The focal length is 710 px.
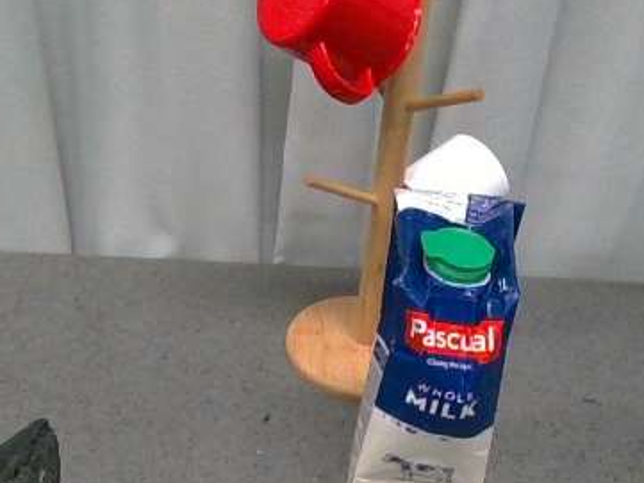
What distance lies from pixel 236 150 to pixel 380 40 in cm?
25.9

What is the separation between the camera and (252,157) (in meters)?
0.649

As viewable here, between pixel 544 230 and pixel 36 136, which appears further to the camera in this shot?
pixel 544 230

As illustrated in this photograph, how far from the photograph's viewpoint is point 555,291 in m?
0.701

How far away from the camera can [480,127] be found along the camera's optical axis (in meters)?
0.635

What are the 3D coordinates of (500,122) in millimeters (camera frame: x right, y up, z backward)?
(153, 101, -636)

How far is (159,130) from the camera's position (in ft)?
2.096

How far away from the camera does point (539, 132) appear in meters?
0.661

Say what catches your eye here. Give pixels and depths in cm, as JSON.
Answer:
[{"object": "red mug", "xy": [338, 8], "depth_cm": 39.0}]

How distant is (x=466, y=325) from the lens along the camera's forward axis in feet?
1.078

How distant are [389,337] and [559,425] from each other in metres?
0.244

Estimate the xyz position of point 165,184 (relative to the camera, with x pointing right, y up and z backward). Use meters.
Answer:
(-0.145, 0.052, -0.662)

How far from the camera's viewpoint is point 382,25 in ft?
1.345

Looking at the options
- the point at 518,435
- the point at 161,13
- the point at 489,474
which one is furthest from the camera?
the point at 161,13

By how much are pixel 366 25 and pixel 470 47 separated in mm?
221

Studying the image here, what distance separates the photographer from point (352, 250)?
2.290 feet

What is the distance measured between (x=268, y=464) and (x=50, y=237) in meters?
0.349

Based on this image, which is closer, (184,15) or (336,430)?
(336,430)
